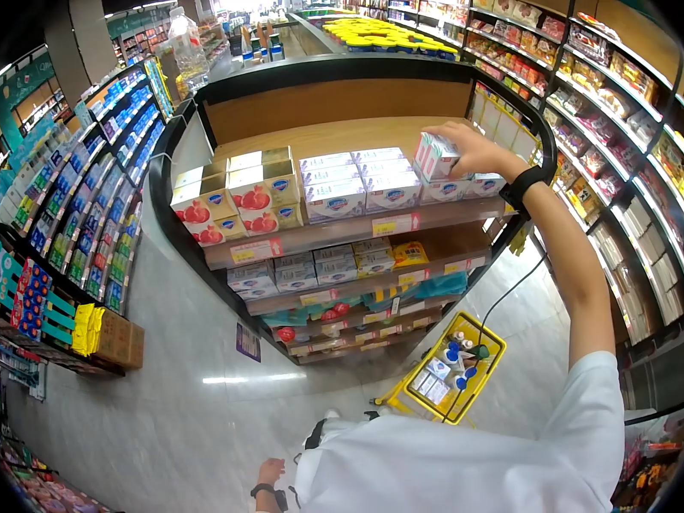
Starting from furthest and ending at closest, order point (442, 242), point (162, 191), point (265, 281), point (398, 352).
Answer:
point (398, 352) > point (442, 242) > point (265, 281) > point (162, 191)

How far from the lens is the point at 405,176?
433 mm

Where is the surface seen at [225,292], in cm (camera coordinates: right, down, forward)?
(-26.5, 8.1, 55.1)

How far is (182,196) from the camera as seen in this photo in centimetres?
33.6

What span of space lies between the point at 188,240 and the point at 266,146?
1.021 ft

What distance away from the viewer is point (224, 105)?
1.680 ft

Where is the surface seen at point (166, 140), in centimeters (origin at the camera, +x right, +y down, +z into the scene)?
(-28.1, -18.7, 32.1)

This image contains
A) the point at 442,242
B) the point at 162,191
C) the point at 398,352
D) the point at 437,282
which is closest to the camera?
the point at 162,191

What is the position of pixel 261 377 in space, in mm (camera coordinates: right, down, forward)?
(-460, 690, 1331)

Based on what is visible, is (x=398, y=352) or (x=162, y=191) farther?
(x=398, y=352)

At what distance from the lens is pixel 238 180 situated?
1.137 feet

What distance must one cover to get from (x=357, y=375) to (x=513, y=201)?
1.282 meters

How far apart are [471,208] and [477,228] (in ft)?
1.004

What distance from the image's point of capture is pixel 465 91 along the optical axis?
0.609 metres

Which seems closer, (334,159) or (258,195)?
(258,195)

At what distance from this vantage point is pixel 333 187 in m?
0.415

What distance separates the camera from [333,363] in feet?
4.616

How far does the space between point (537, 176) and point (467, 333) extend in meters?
0.918

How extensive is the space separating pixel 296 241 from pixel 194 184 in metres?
0.204

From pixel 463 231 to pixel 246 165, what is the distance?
2.246 ft

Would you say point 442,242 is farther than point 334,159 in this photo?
Yes

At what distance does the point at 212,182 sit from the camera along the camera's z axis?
346mm

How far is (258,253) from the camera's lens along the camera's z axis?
45.2cm
